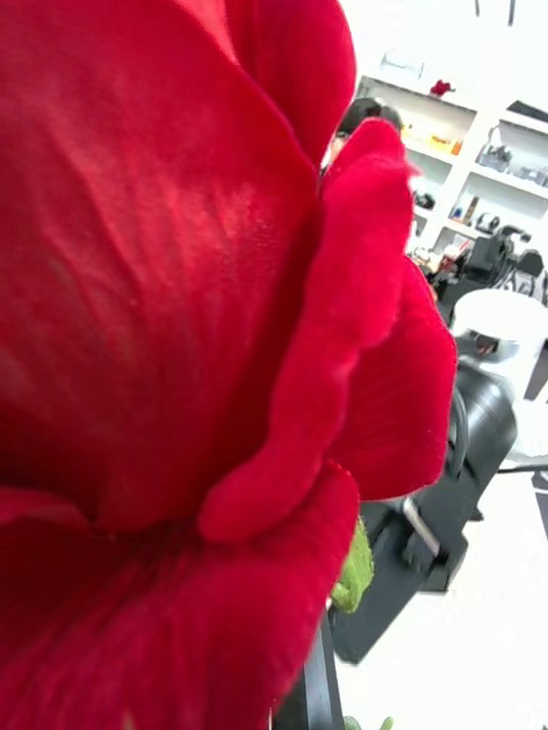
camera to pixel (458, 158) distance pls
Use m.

4.501 m.

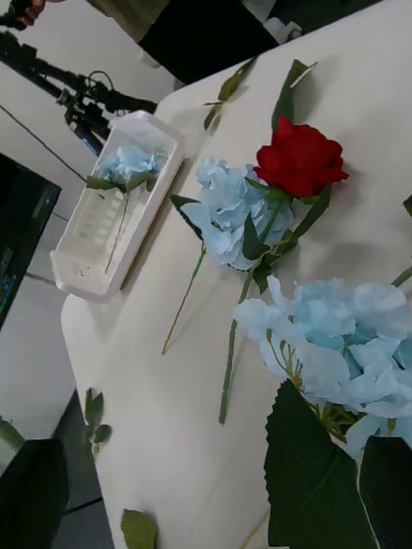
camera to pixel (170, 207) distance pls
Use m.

0.704 m.

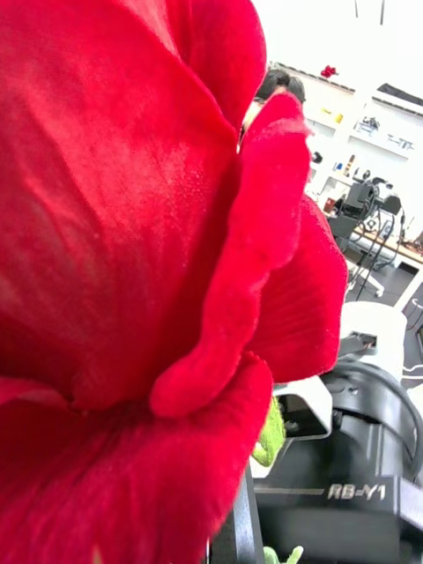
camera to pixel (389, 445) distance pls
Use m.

0.198 m.

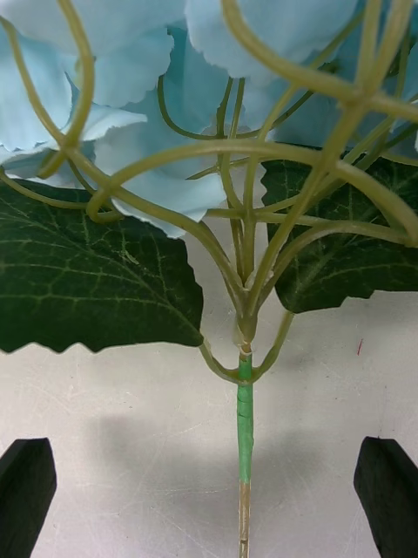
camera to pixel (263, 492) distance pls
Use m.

0.130 m.

